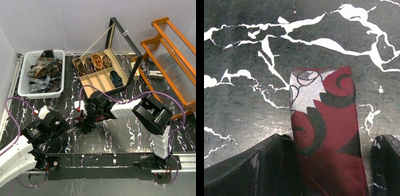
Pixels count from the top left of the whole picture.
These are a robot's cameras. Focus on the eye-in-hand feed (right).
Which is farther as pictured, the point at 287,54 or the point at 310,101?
the point at 287,54

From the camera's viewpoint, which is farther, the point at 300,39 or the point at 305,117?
the point at 300,39

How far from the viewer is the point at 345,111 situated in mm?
116

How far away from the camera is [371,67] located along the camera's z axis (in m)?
0.157

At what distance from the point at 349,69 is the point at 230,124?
8.8 centimetres

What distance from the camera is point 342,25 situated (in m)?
0.165

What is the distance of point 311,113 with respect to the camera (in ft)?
0.385

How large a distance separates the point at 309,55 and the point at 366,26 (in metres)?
0.044

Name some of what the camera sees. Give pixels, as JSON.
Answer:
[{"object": "red patterned tie", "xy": [323, 109]}]

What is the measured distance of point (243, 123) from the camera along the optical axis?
0.537ft

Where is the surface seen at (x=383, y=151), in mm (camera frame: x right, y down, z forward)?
(48, 32, 134)

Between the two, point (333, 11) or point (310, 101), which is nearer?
point (310, 101)

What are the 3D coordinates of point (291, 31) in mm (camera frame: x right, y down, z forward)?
(-7, -45, 170)

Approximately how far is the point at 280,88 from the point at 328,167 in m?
0.071

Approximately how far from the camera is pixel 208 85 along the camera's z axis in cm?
17.2

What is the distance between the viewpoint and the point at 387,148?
0.406 ft

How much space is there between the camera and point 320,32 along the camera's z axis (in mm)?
167
